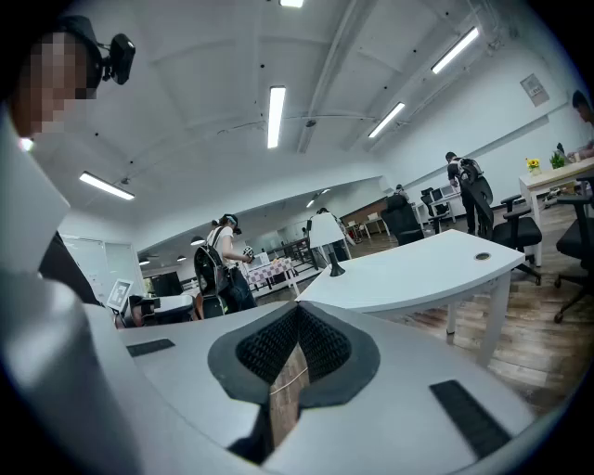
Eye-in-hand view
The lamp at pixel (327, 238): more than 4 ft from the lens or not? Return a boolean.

False

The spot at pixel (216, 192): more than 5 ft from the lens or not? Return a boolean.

True

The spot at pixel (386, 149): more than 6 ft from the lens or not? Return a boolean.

True

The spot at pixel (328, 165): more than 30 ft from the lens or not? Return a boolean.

False

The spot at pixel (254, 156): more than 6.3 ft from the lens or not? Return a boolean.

True

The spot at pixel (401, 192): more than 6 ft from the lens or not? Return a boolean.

True

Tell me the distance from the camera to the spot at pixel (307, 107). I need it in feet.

7.9

